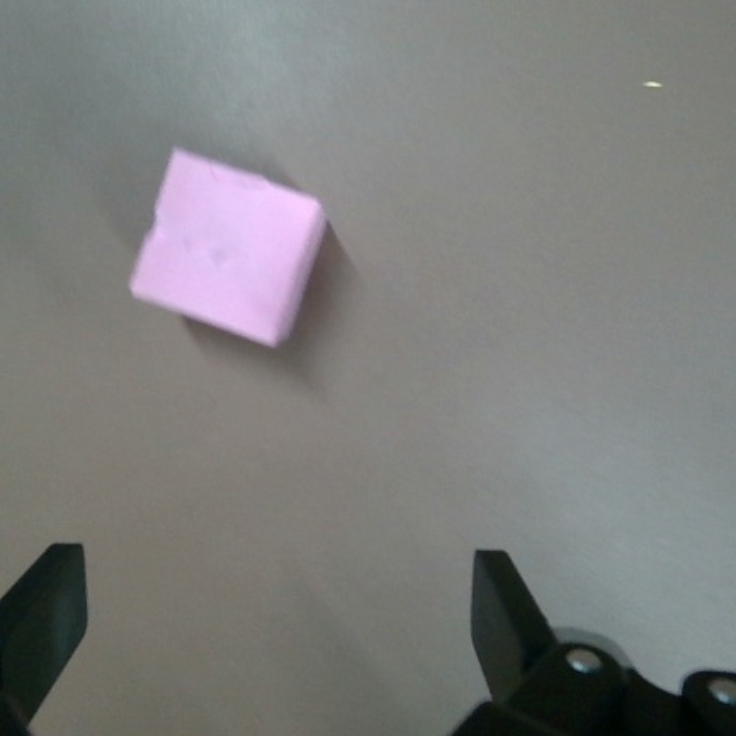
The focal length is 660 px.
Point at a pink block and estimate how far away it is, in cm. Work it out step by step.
Position in the image: (226, 252)
Edges: (204, 322), (253, 175)
Span in the image = √((253 − 204)² + (322 − 175)²) = 155 px
Physical span ≈ 6.1 cm
Distance from the camera = focal length × physical span / span in the image = 660 × 6.1 / 155 = 26.0 cm
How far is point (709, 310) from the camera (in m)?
0.305
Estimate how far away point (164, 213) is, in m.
0.262
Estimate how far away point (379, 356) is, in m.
0.318
